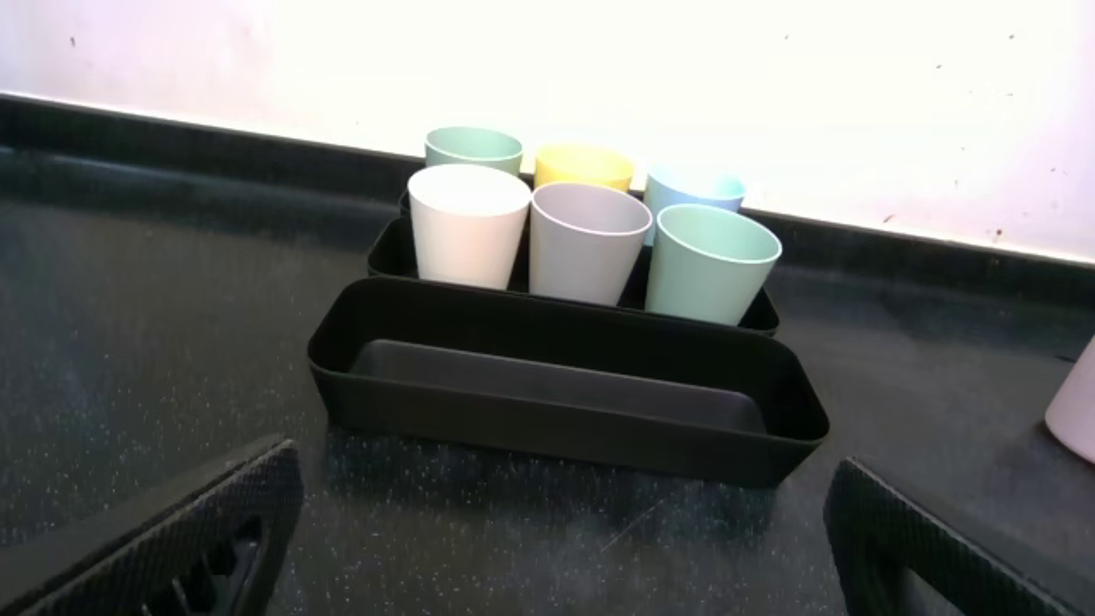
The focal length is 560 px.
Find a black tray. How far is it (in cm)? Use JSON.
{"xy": [621, 344], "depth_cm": 34.4}
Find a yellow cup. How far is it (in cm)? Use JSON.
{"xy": [584, 156], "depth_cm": 45.1}
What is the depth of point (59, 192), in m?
0.468
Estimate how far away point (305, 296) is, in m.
0.388
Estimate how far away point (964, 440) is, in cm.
34.8
